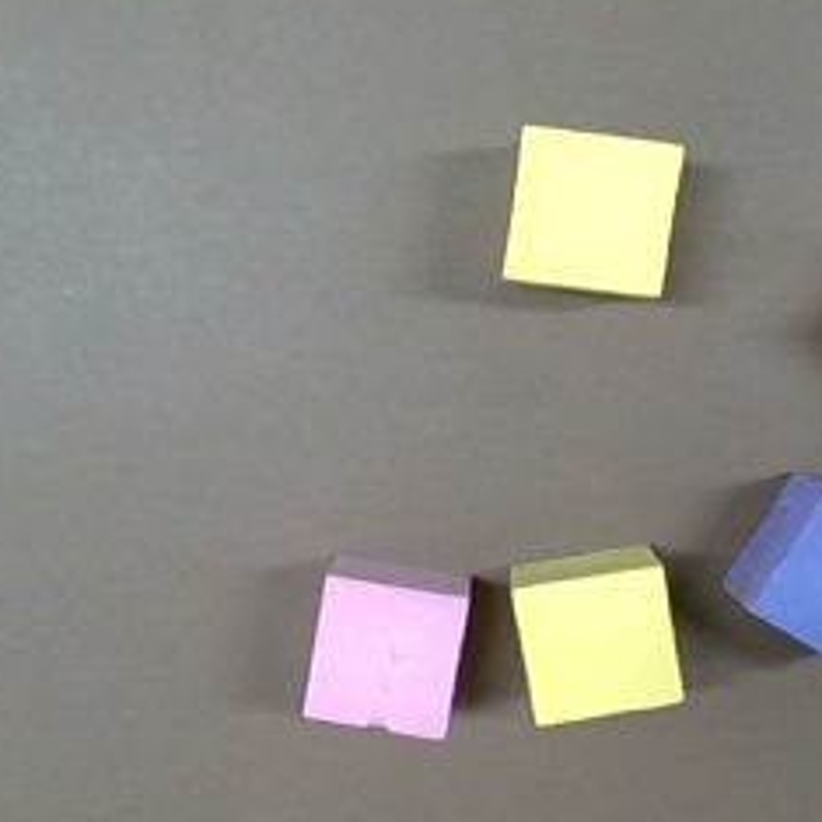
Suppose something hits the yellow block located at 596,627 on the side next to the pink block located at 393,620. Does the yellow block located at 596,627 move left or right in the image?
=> right
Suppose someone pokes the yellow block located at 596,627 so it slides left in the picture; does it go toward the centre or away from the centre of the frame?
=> toward the centre
